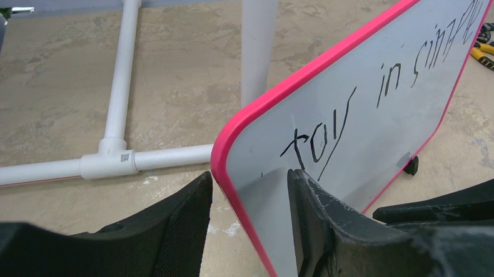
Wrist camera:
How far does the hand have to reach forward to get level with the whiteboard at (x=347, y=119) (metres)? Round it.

0.05 m

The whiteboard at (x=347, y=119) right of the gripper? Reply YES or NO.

YES

